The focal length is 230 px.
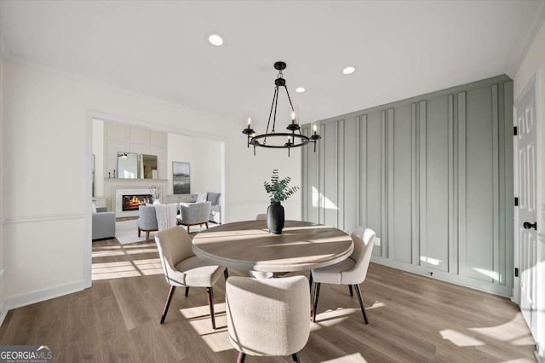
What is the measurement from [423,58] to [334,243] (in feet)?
6.68

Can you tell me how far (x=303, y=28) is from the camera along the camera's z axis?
72.9 inches

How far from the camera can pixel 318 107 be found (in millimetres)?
3783

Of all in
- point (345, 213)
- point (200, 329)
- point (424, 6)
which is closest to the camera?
point (424, 6)

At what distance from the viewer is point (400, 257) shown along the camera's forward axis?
3402 mm

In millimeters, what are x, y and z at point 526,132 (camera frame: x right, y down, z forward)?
(2300, -443, 2074)

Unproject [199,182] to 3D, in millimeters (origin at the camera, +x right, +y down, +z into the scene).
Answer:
(-2998, 53, 9438)

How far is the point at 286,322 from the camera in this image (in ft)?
3.80

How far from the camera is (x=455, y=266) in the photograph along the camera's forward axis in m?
2.92

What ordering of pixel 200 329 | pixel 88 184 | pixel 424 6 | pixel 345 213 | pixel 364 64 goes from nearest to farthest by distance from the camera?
pixel 424 6 < pixel 200 329 < pixel 364 64 < pixel 88 184 < pixel 345 213

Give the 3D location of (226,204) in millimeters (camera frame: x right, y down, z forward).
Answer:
(-868, 422, 4289)

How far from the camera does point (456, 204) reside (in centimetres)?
294

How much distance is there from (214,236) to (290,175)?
3.14 m

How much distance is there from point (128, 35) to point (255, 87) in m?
1.42

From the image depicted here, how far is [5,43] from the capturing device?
81.9 inches

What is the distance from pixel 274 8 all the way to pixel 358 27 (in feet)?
2.31

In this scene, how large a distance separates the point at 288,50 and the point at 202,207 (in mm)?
4400

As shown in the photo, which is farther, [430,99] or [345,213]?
[345,213]

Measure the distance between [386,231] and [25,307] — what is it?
446cm

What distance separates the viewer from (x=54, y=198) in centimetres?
257

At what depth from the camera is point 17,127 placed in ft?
7.76

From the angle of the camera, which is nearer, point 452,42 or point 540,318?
point 540,318

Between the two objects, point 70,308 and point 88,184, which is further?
point 88,184
